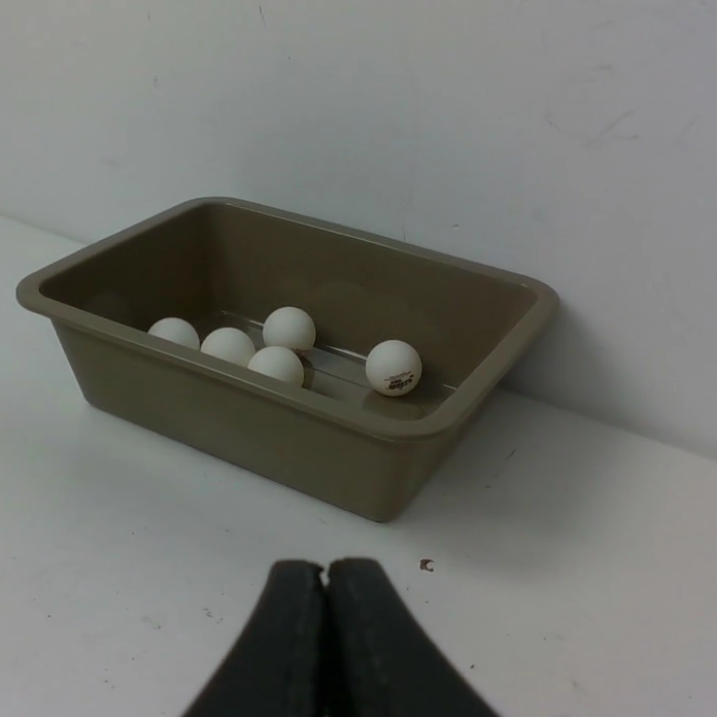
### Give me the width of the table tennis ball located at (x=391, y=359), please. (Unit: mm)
40

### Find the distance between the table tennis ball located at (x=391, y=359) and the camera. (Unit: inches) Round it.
26

